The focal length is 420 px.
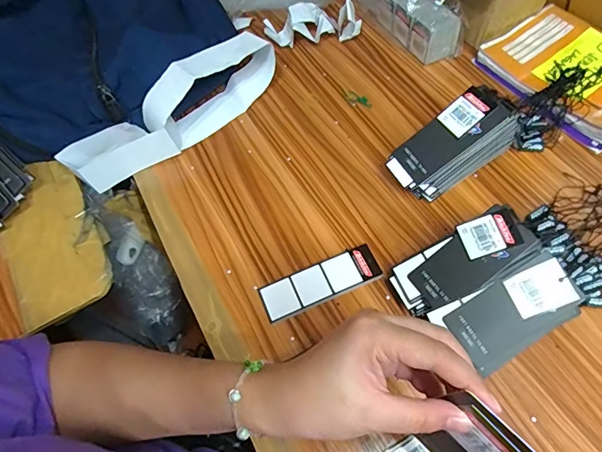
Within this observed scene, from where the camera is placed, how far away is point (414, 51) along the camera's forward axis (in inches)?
22.60

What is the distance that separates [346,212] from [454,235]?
0.394 feet

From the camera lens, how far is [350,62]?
1.913 ft

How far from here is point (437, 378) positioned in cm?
25.8

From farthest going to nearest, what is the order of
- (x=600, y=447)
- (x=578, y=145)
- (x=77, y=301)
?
(x=578, y=145) > (x=77, y=301) > (x=600, y=447)

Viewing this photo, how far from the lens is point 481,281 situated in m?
0.37

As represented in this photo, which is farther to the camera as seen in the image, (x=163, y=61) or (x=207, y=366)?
(x=163, y=61)

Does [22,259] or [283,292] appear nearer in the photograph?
[283,292]

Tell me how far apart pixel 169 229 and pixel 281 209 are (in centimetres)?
12.3

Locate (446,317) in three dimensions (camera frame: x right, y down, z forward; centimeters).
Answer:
(13.0, 8.1, 37.3)

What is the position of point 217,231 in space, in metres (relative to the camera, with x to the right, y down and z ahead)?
(-0.090, 0.006, 0.461)

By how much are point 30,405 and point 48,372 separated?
0.03 meters

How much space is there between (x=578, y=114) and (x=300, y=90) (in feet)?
1.11

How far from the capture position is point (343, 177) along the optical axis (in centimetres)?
48.6

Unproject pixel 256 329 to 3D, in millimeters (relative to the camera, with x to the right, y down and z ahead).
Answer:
(-42, 98, 406)

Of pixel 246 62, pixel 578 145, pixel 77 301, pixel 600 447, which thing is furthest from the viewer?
pixel 246 62

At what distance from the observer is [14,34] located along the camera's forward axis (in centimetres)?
57.8

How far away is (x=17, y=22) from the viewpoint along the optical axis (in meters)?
0.59

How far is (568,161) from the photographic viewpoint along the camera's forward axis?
475 mm

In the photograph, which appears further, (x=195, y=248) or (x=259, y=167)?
(x=259, y=167)

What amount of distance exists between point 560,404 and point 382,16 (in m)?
0.53

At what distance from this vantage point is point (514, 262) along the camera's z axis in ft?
1.20

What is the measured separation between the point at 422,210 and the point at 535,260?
130mm
